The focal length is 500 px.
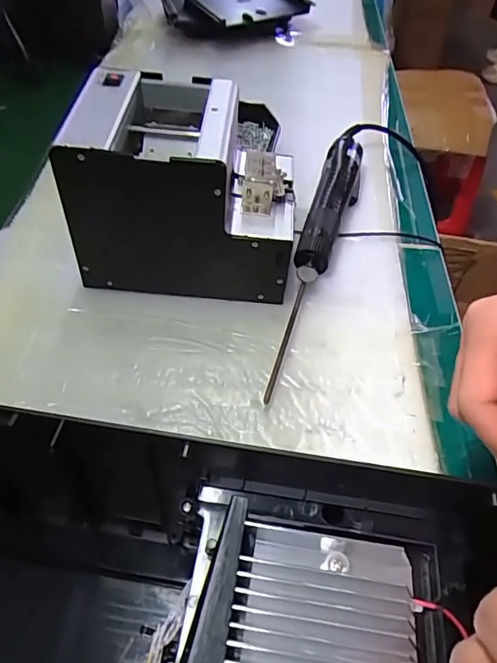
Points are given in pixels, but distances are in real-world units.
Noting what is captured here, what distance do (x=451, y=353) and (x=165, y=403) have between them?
0.816 ft

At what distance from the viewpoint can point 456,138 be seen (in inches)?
51.23

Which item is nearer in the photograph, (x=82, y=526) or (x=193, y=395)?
(x=82, y=526)

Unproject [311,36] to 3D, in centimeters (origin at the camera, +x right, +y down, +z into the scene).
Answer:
(10.5, -49.1, 83.9)

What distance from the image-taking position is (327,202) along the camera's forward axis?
49.3 centimetres

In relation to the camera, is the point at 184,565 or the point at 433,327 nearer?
the point at 184,565

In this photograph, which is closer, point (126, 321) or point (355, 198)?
point (126, 321)

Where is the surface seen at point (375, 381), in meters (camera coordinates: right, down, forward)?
(0.102, 0.040, 0.405)

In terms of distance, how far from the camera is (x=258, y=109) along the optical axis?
563 mm

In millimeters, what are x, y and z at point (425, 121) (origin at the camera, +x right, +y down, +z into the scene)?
(448, -532, 1276)

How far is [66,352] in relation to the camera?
1.359ft

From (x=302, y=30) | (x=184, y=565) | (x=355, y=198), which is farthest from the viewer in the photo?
(x=302, y=30)

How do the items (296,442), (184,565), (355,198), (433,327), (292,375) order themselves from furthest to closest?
1. (355,198)
2. (433,327)
3. (292,375)
4. (296,442)
5. (184,565)

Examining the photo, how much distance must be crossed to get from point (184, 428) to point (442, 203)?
134.8 cm

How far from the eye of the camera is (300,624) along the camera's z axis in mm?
212

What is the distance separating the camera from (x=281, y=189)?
17.57 inches

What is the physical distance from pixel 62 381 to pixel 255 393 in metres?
0.15

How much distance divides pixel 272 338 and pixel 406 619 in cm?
25.2

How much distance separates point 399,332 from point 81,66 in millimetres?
651

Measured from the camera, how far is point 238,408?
385mm

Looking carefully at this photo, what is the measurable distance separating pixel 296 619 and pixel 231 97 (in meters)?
0.37

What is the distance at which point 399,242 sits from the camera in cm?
52.7

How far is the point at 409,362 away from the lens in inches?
16.61
